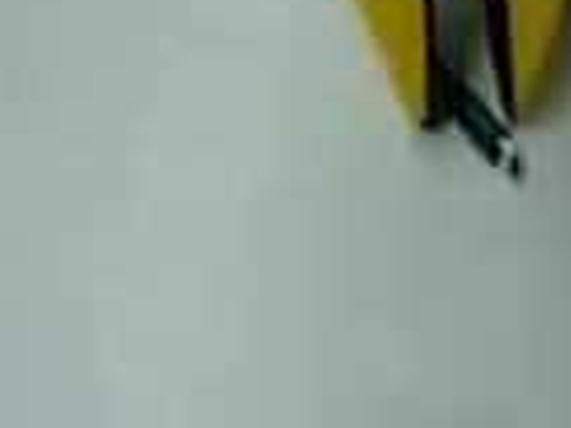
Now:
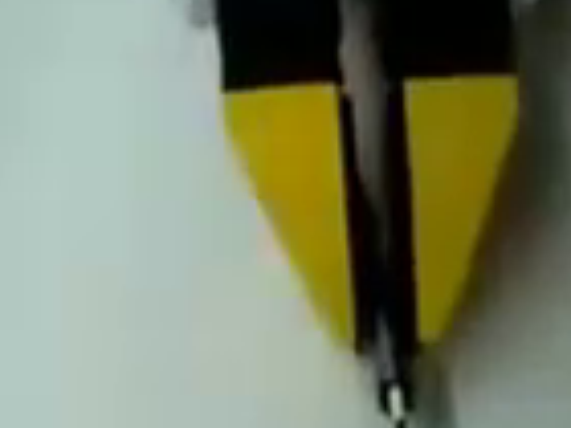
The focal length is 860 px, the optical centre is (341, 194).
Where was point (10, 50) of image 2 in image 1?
[160, 25]
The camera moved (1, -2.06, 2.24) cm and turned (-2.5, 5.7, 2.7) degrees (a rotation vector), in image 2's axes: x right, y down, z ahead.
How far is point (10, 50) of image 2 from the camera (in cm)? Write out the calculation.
Same point in image 1: (160, 25)
Lens distortion: too large to triangulate
Depth ~ 24.0 cm
